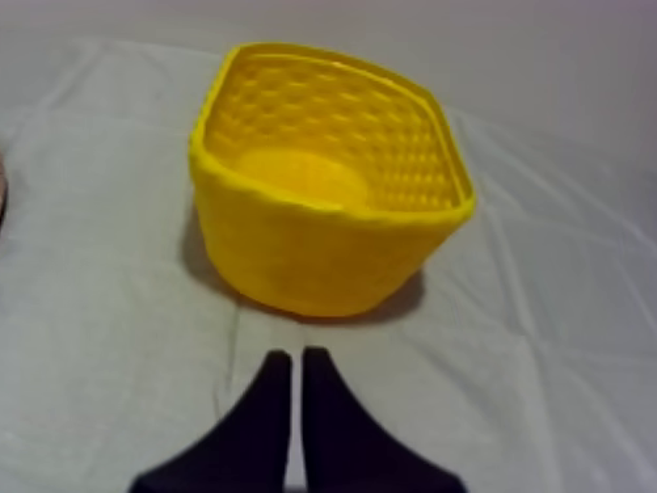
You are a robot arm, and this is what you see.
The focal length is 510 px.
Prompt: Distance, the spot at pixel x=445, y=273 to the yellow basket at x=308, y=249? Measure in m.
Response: 0.168 metres

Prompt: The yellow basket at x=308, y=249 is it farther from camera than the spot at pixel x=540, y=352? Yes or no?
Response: No

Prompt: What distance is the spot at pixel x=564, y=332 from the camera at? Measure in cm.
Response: 40.4 centimetres

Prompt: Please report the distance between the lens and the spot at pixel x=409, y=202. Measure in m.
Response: 0.404 metres

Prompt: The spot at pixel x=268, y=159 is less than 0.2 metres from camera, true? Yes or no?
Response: No

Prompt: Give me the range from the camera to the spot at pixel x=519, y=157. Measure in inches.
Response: 23.9 inches

